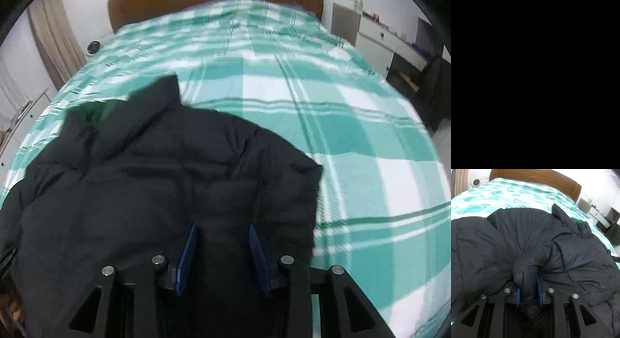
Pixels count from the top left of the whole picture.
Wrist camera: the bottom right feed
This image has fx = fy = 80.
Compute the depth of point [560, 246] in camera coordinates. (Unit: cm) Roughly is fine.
about 13 cm
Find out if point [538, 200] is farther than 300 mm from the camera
yes
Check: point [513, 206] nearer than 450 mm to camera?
yes
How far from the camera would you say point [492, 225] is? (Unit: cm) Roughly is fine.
about 12 cm
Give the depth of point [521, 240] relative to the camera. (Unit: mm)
about 126 mm
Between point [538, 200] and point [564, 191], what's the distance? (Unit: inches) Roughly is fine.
about 45 in
